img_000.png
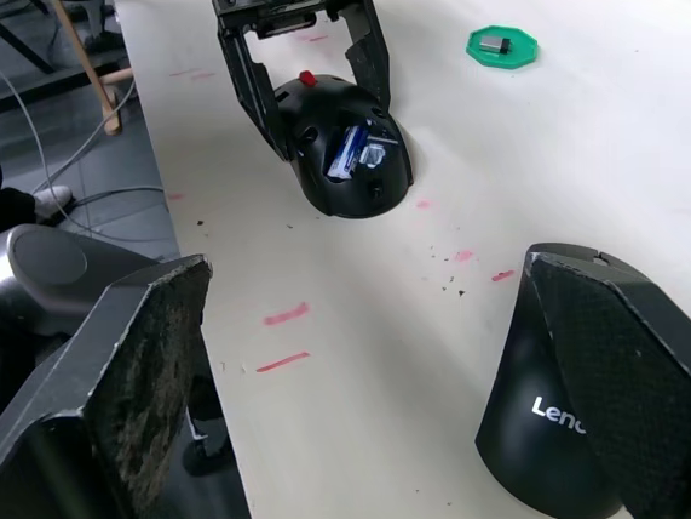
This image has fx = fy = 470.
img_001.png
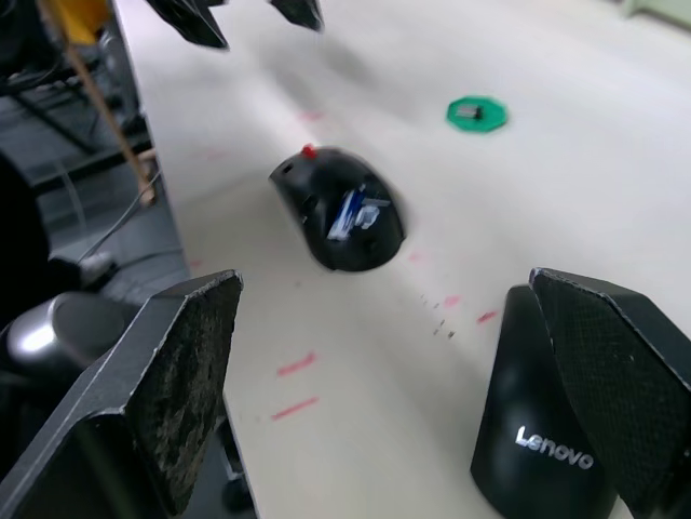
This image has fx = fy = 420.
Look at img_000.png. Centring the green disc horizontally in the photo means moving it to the left.
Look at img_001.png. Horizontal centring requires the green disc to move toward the left.
